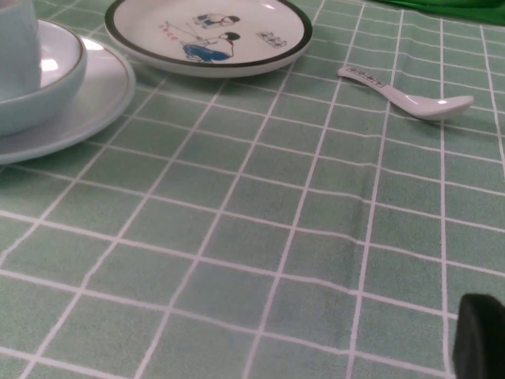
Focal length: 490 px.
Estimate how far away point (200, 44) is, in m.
0.461
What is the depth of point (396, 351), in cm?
25.3
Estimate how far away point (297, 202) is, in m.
0.328
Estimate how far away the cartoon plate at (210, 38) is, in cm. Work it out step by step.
Physical span: about 17.4 cm
Edges: (112, 38), (310, 38)
Span in pixels = 310 - 112 = 198 px
Depth = focal length * physical span / span in pixels = 490 * 17.4 / 198 = 43.1 cm
